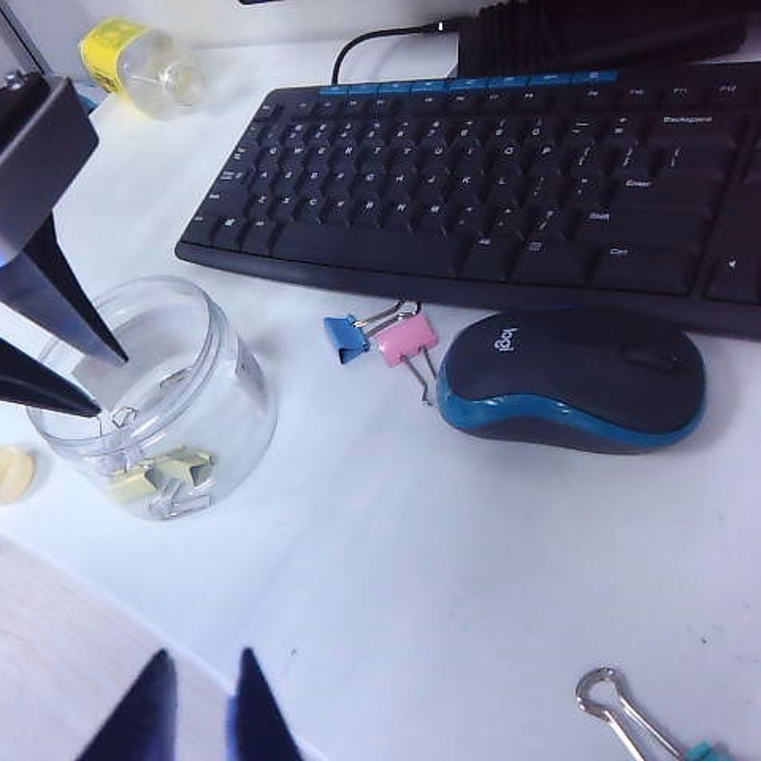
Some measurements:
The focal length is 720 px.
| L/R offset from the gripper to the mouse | Right by 12 cm |
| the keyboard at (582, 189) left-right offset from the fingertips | Right by 14 cm |
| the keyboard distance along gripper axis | 27 cm |
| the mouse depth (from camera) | 26 cm |
